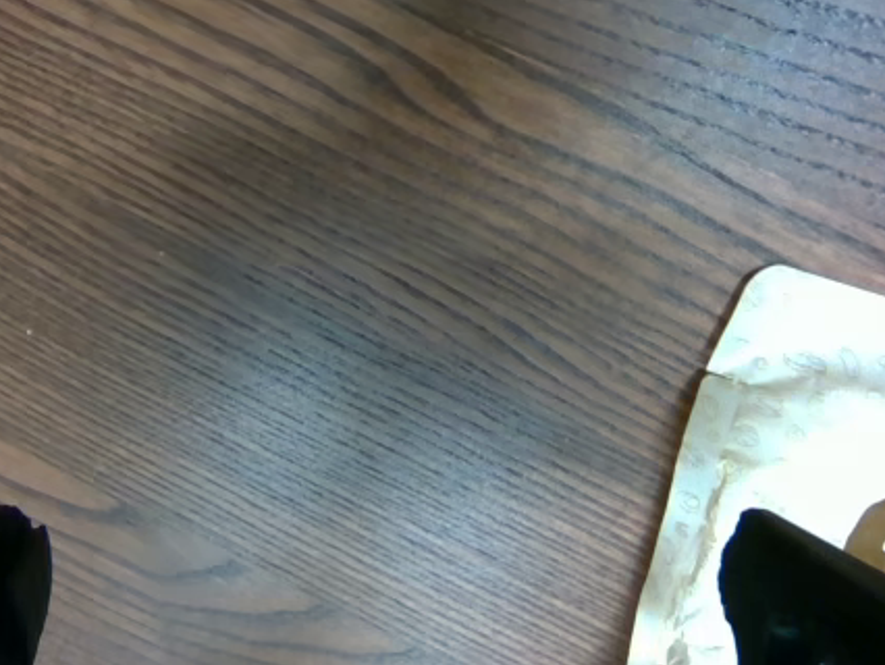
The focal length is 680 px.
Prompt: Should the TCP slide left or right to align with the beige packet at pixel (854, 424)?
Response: right

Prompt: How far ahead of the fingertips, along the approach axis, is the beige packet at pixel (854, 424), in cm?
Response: 5.1 cm

